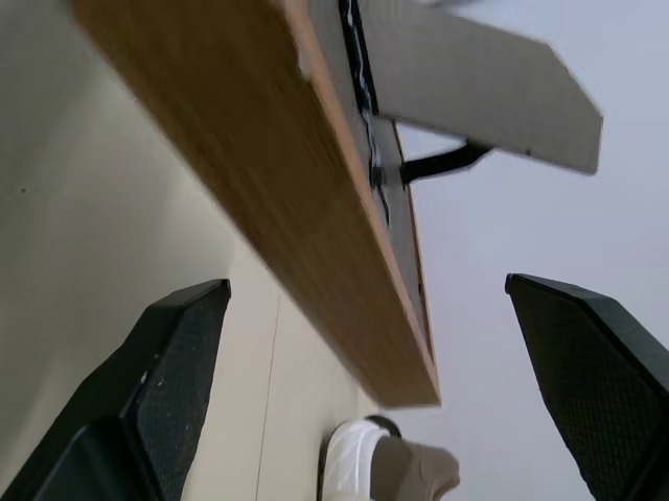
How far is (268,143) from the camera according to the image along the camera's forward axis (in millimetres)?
76

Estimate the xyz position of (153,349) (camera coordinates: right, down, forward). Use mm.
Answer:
(-27, 15, 64)

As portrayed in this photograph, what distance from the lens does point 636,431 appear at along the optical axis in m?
0.06

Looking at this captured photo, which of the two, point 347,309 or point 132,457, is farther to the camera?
point 347,309

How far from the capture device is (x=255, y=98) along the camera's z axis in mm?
70

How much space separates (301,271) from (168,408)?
0.05 meters

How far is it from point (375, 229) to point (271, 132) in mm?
31

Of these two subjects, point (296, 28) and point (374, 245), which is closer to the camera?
point (296, 28)

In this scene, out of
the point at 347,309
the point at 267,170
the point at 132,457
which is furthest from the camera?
the point at 347,309

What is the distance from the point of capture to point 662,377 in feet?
0.19

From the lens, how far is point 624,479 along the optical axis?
2.48 inches

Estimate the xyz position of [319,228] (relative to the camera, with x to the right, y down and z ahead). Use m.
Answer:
(-0.002, -0.005, 0.090)

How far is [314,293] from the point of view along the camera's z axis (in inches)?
4.32

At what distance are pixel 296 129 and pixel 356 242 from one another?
30 millimetres

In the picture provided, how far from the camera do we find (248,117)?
0.239ft

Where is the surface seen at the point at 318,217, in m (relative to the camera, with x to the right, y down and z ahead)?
(-0.002, -0.007, 0.088)

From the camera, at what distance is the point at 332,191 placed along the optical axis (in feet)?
0.27

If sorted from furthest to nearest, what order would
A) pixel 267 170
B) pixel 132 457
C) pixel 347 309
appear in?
pixel 347 309
pixel 267 170
pixel 132 457

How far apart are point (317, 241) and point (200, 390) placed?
39mm

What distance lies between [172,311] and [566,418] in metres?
0.07

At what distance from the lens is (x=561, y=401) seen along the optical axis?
0.08 metres
